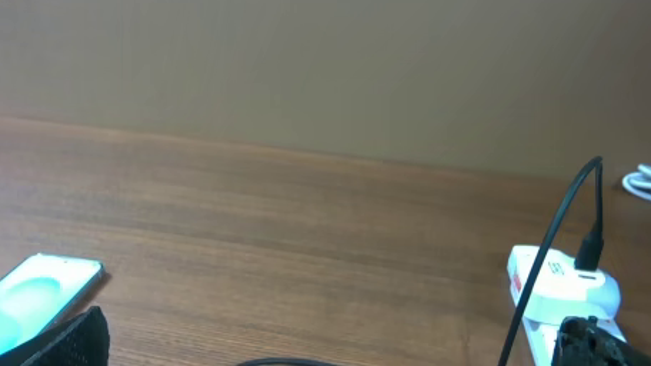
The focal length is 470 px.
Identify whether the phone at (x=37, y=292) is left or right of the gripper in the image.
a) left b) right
a) left
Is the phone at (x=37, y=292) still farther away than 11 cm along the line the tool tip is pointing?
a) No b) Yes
b) Yes
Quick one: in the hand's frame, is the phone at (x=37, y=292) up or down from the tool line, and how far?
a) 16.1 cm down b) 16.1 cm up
a) 16.1 cm down
